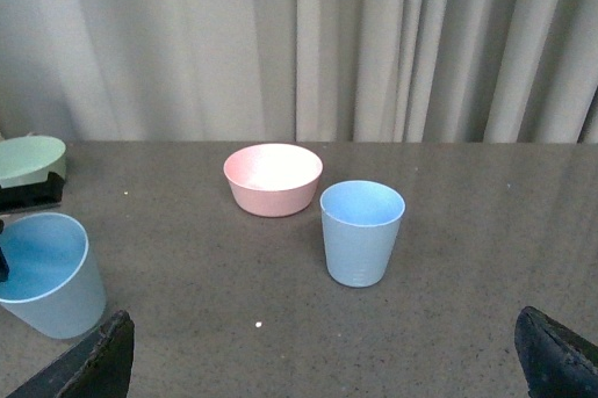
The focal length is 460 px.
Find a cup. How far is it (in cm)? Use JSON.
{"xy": [362, 211], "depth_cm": 46.2}
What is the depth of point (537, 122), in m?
0.725
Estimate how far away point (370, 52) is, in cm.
64.6
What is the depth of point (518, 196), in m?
0.589
